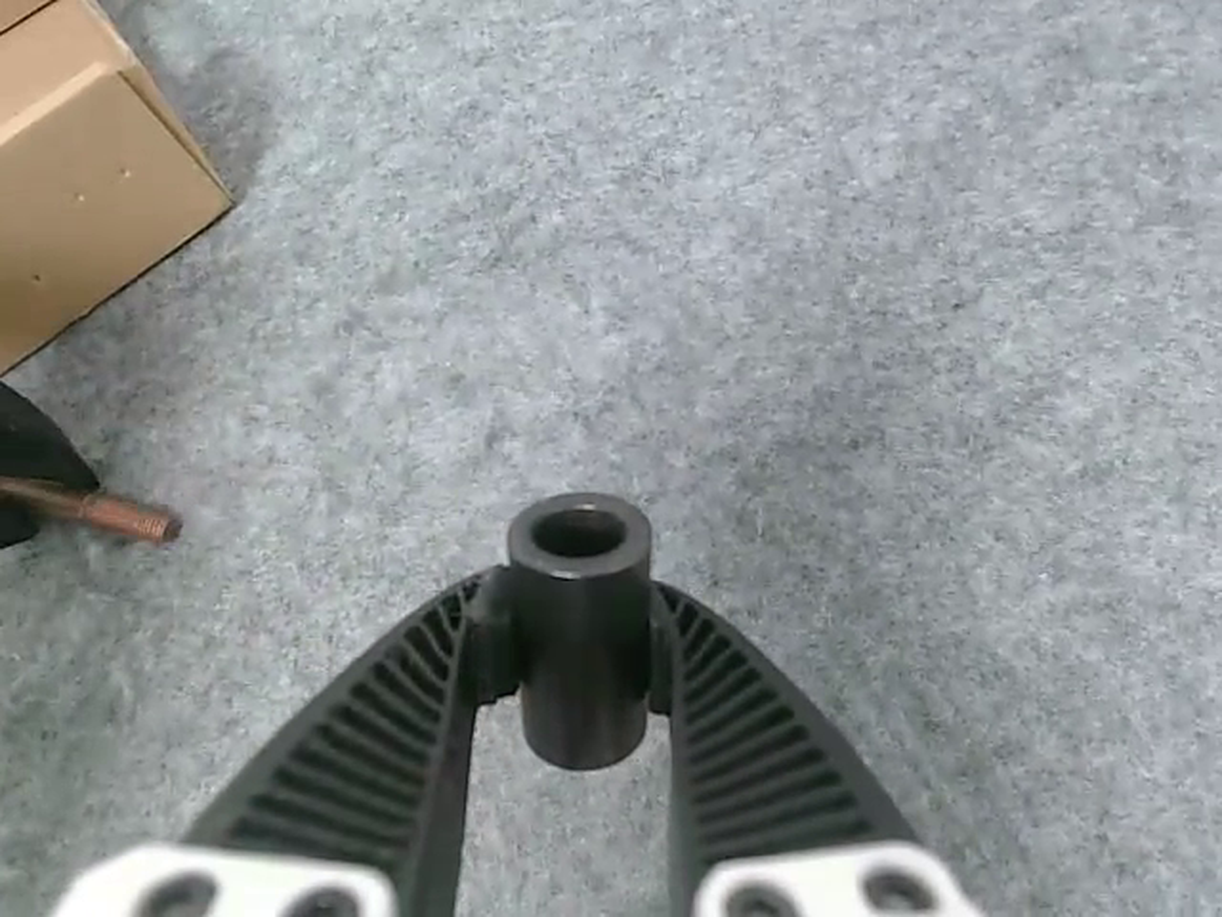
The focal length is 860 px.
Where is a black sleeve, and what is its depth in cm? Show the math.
Position in the image: (579, 671)
Edge pixels: (549, 499), (579, 771)
Apparent size = √((579 − 549)² + (771 − 499)²) = 274 px
True size ≈ 4.1 cm
Depth = focal length × true size / apparent size = 860 × 4.1 / 274 = 12.9 cm
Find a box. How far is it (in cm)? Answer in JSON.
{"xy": [86, 170], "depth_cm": 28.1}
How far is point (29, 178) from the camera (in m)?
0.27
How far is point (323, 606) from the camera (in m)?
0.26
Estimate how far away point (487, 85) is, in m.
0.33
